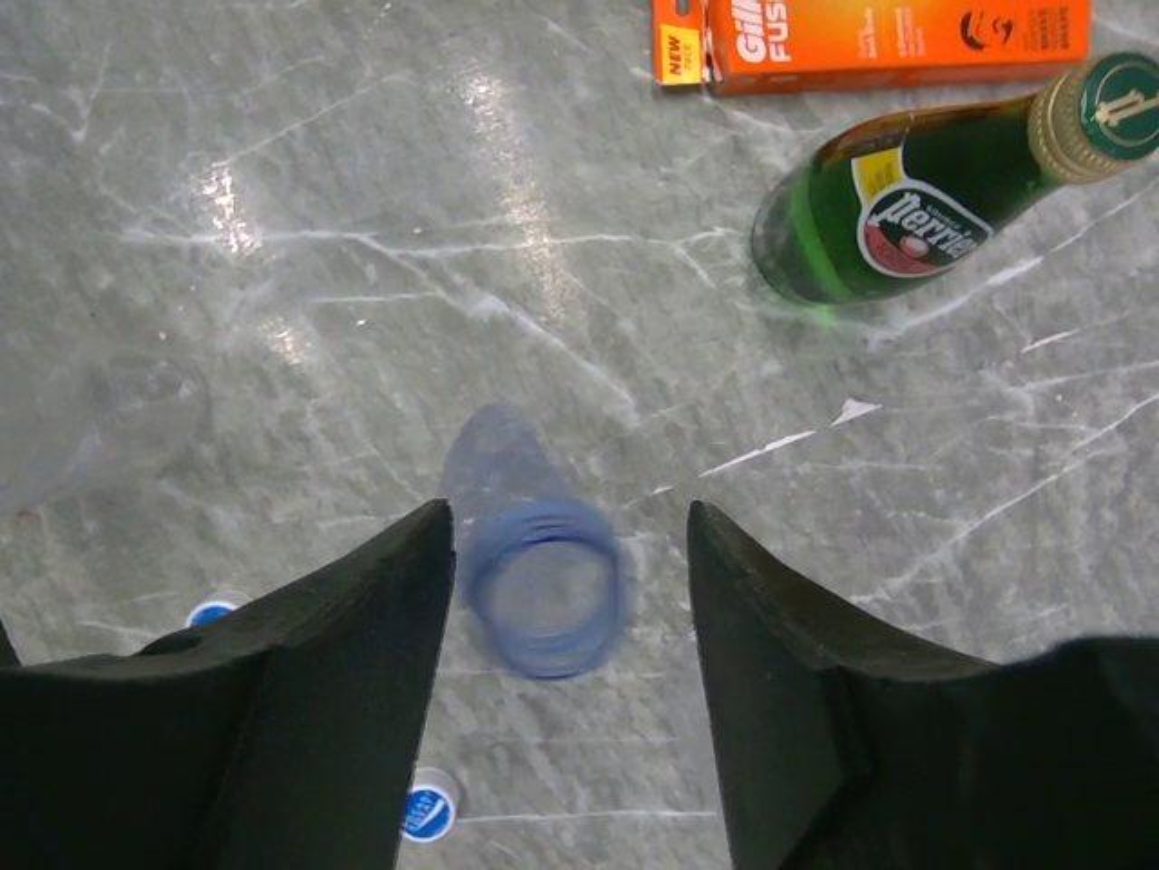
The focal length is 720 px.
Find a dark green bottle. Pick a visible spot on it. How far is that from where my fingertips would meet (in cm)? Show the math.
Where the fingertips would meet: pixel (567, 519), depth ≈ 14.9 cm
Dark green bottle: pixel (911, 189), depth ≈ 22.1 cm
Forward = object depth - fingertip depth = 22.1 - 14.9 = 7.2 cm
Right of the fingertips ≈ 10.5 cm
Down from the fingertips ≈ -9.4 cm
Distance = √(forward² + right² + down²) = √(7.2² + 10.5² + (-9.4)²) = 15.8 cm
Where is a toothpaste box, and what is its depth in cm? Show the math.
Pixel: (734, 46)
Edge pixels: (654, 48), (1089, 48)
Size in the image = 1089 - 654 = 435 px
Physical size ≈ 20.6 cm
Distance from the camera = focal length × physical size / size in the image = 720 × 20.6 / 435 = 34.1 cm
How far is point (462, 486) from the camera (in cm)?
34.3
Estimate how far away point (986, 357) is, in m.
0.365
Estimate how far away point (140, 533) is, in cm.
33.0
